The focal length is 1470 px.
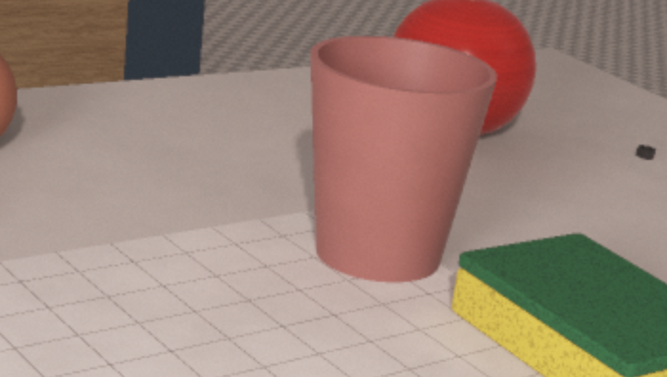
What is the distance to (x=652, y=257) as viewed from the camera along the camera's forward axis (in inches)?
26.29

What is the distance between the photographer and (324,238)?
0.615 meters

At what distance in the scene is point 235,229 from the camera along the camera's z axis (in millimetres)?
643

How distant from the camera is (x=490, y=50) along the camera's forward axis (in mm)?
756

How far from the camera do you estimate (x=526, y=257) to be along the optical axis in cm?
58.2

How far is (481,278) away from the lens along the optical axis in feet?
1.864

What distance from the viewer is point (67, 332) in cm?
53.9
